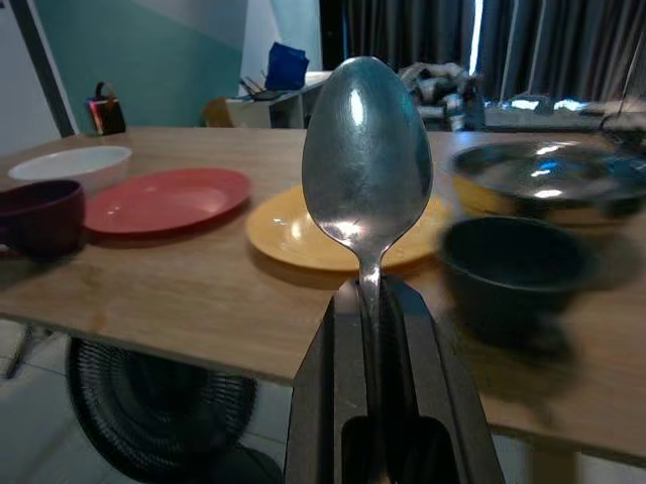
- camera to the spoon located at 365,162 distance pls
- 12.5 centimeters
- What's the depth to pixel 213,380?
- 62.4 centimeters
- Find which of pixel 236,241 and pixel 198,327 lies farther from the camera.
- Pixel 236,241
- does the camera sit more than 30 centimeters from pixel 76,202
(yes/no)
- Yes
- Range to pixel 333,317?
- 8.5 centimeters
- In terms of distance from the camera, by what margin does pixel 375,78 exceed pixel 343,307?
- 4.3 centimeters
